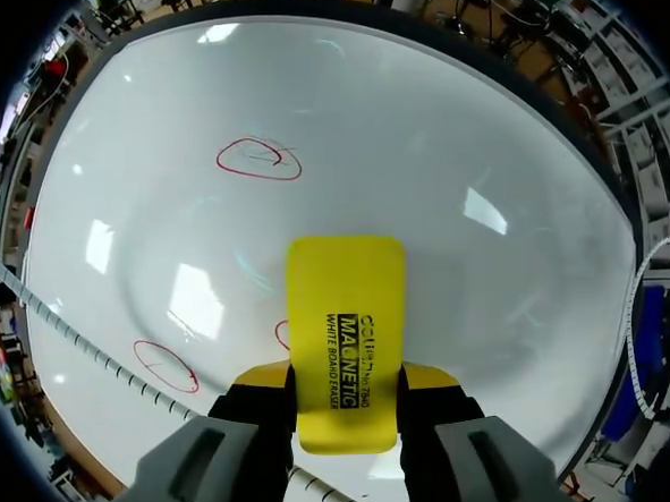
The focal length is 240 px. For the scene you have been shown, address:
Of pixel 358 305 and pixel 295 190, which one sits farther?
pixel 295 190

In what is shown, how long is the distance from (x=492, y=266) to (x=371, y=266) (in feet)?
0.301

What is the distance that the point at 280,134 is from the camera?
0.129 meters

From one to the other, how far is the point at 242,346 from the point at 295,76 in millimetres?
177

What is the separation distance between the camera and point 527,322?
12.1 cm

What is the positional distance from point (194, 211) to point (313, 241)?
87 mm

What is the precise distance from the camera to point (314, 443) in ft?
0.268

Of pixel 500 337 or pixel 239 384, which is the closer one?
pixel 239 384

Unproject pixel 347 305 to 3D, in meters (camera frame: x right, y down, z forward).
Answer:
(0.004, 0.020, 0.085)

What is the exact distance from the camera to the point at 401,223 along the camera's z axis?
12.5cm

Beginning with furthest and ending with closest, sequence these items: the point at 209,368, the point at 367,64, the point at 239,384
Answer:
the point at 367,64
the point at 209,368
the point at 239,384

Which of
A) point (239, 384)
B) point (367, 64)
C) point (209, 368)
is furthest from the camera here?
point (367, 64)

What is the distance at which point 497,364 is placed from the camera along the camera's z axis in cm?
11.8

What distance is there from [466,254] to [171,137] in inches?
8.35

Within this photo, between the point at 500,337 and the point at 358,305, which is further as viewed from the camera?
the point at 500,337

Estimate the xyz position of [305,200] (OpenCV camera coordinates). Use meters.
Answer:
(-0.016, -0.027, 0.125)

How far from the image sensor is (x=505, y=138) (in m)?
0.134

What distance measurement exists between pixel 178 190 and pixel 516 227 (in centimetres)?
22.2

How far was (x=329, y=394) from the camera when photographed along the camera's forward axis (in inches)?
3.27

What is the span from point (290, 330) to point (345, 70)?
16.8cm

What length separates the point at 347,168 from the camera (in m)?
0.128

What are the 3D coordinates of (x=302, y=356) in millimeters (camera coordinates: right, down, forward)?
(-13, 40, 85)

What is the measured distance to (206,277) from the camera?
0.395ft
